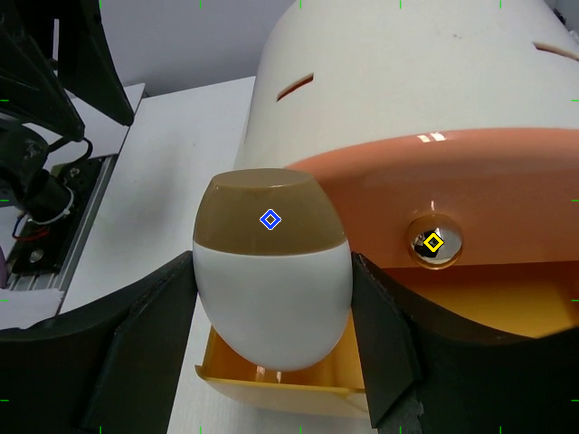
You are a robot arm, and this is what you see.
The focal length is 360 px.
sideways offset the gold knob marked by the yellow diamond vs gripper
6.4 centimeters right
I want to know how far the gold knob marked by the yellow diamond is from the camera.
14.2 centimeters
